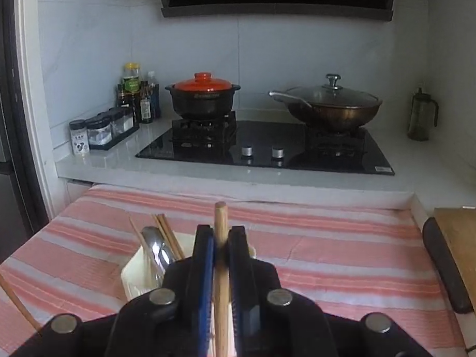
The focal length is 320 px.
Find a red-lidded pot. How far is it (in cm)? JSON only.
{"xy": [203, 97], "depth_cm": 99.6}
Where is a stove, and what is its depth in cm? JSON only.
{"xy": [265, 149], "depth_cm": 98.2}
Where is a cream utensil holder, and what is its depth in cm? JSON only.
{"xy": [139, 274], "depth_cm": 41.3}
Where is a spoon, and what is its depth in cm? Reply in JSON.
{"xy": [153, 250], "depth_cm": 44.8}
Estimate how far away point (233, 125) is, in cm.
114.1
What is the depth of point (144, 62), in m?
1.357
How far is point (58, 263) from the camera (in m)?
0.560
